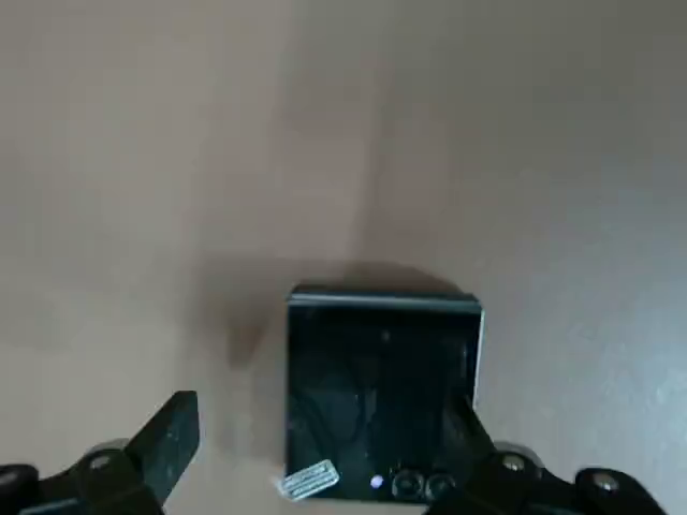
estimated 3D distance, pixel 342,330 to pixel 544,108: 4.3 in
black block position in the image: 369,374
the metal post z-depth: can't see any metal post
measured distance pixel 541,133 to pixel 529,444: 4.8 in
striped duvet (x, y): not in the image
